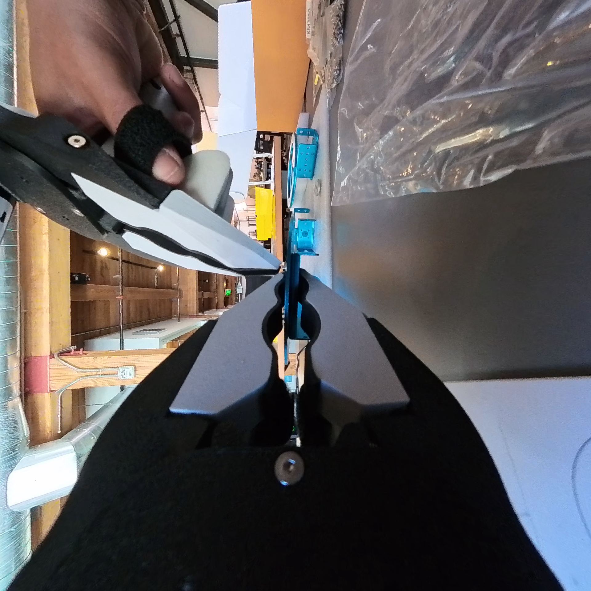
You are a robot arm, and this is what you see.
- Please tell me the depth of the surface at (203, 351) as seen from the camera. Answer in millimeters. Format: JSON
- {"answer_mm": 81}
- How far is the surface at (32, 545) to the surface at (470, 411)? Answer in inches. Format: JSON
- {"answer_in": 152.8}
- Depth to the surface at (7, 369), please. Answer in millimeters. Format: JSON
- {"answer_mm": 1913}
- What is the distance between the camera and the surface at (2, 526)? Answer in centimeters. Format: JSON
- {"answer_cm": 184.5}
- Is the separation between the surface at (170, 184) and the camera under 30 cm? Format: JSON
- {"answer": true}
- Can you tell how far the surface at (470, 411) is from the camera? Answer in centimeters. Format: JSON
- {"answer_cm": 9.6}
